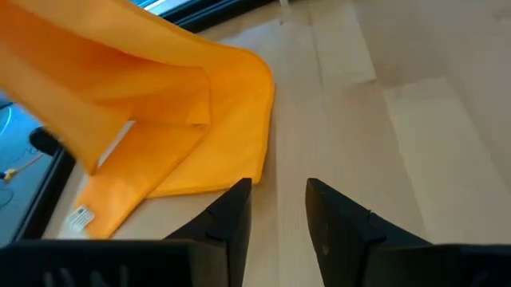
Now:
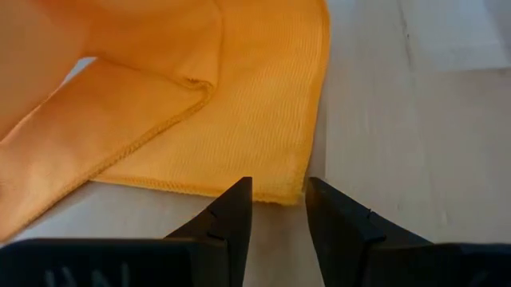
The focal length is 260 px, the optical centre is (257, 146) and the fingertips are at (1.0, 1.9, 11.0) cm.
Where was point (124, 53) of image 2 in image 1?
[151, 117]
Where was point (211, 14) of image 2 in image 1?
[202, 82]
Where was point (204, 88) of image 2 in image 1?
[203, 128]
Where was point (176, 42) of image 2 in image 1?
[181, 103]
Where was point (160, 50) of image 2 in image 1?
[172, 110]
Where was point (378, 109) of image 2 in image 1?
[305, 121]
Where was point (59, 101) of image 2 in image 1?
[117, 153]
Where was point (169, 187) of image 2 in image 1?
[193, 192]
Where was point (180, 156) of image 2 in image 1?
[196, 173]
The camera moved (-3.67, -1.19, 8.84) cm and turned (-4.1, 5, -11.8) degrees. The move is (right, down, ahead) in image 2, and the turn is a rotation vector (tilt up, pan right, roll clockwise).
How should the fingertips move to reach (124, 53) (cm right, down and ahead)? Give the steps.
In image 1: (151, 117)
Lens distortion: small
Corrected for the turn = (151, 117) rotated by (4.1, -5, 11.8) degrees = (133, 72)
Disparity in y = 72 - 53 = 19 px
Pixels from centre = 72 - 146 = -74 px
Depth = (focal length * move down - pixels from centre * move ahead) / disparity = (260 * (-1.19) - (-74) * 8.84) / 19 = (-309.4 - (-654.16)) / 19 = 344.76 / 19 = 18.1 cm
Right of the camera: about -9.4 cm
Down from the camera: about -6.6 cm
Offset = (right, down, depth) - fingertips = (-9.4, -6.6, 18.1) - (1.0, 1.9, 11.0) = (-10.4, -8.5, 7.1) cm
Between the fingers? no
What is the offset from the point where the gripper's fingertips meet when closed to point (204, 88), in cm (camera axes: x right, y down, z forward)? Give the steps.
In image 1: (203, 128)
Lens distortion: small
Corrected for the turn = (203, 128) rotated by (4.1, -5, 11.8) degrees = (185, 95)
Disparity in x = 185 - 204 = -19 px
Pixels from centre = 185 - 257 = -72 px
Depth = (focal length * move right - pixels from centre * move ahead) / disparity = (260 * (-3.67) - (-72) * 8.84) / (-19) = (-954.2 - (-636.48)) / (-19) = -317.72 / (-19) = 16.7 cm
Right of the camera = (x - centre x) * depth / focal length = (204 - 257) * 16.7 / 260 = -3.4 cm
Down from the camera = (y - centre y) * depth / focal length = (88 - 146) * 16.7 / 260 = -3.7 cm
Offset = (right, down, depth) - fingertips = (-3.4, -3.7, 16.7) - (1.0, 1.9, 11.0) = (-4.4, -5.6, 5.7) cm
Between the fingers? no
